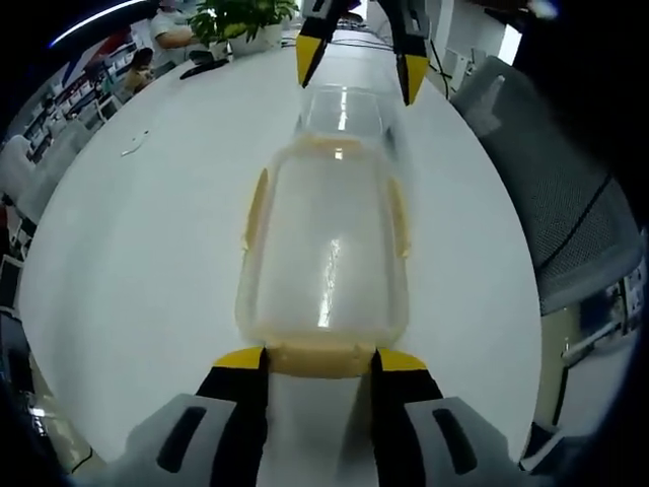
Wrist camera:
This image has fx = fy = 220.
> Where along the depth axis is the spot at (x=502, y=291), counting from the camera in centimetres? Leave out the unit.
14.0
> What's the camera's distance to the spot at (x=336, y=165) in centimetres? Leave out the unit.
18.7
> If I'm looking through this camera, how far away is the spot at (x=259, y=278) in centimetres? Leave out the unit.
14.1
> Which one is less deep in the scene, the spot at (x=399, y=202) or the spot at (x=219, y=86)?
spot at (x=399, y=202)
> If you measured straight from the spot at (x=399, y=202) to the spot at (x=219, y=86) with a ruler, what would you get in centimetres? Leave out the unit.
45.1
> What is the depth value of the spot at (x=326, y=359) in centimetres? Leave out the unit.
11.1
